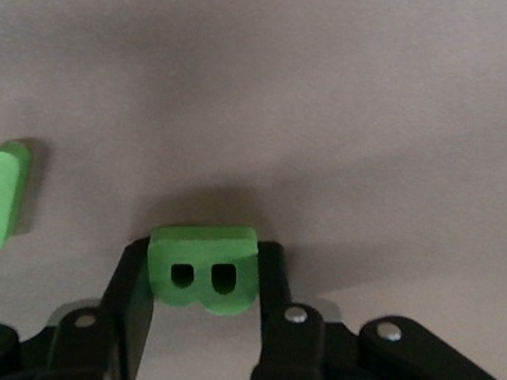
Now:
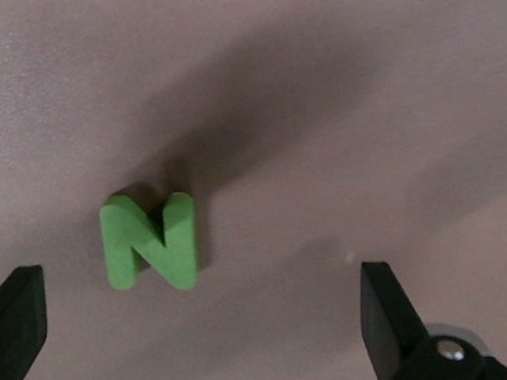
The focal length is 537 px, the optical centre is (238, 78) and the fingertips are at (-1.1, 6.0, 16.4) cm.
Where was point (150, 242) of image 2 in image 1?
out of view
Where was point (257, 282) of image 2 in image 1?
[73, 266]
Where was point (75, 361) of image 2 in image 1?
out of view
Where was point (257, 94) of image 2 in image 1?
[141, 63]
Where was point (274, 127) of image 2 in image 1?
[153, 98]
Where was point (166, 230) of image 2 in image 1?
out of view
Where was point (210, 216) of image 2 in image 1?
[45, 179]
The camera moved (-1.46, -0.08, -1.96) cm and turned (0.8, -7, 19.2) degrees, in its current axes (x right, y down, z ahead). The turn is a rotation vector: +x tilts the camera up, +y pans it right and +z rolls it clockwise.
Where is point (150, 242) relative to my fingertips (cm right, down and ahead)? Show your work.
Same point in image 1: out of view, so can't triangulate
Depth ≈ 17.6 cm
Right of the camera = (x - centre x) · depth / focal length = (150 - 238) · 17.6 / 537 = -2.9 cm
Down from the camera = (y - centre y) · depth / focal length = (242 - 78) · 17.6 / 537 = 5.4 cm
From the fingertips = (right, down, depth) - fingertips = (-2.9, 5.4, 17.6) - (-1.1, 6.0, 16.4) = (-1.8, -0.6, 1.2) cm
Would the fingertips close on that exact spot? maybe
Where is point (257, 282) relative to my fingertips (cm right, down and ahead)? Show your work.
Same point in image 1: (73, 266)
Lens distortion: small
Corrected for the turn = (73, 266) rotated by (-0.8, 7, -19.2) degrees = (211, 303)
Parallax in x = 211 - 257 = -46 px
Pixels from centre = 211 - 238 = -27 px
Depth = (focal length · move right - pixels from centre · move ahead) / parallax = (537 · (-1.46) - (-27) · (-1.96)) / (-46) = (-784.02 - 52.92) / (-46) = -836.94 / (-46) = 18.2 cm
Right of the camera = (x - centre x) · depth / focal length = (257 - 238) · 18.2 / 537 = 0.6 cm
Down from the camera = (y - centre y) · depth / focal length = (282 - 78) · 18.2 / 537 = 6.9 cm
From the fingertips = (right, down, depth) - fingertips = (0.6, 6.9, 18.2) - (-1.1, 6.0, 16.4) = (1.7, 0.9, 1.8) cm
Would the fingertips close on that exact spot? no
